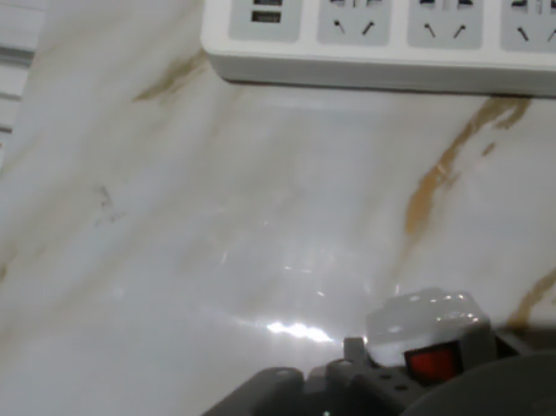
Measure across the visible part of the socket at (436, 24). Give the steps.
True span ≈ 3.3 cm
Opposite edges: (408, 24), (481, 24)
Span in the image = 481 - 408 = 73 px
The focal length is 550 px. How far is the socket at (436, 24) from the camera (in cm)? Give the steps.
Distance from the camera = focal length * true span / span in the image = 550 * 3.3 / 73 = 24.9 cm
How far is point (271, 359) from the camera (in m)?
0.262
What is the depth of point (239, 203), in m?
0.279
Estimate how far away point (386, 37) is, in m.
0.256
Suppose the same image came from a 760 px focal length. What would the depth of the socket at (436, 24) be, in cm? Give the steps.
Distance from the camera = focal length * true span / span in the image = 760 * 3.3 / 73 = 34.4 cm
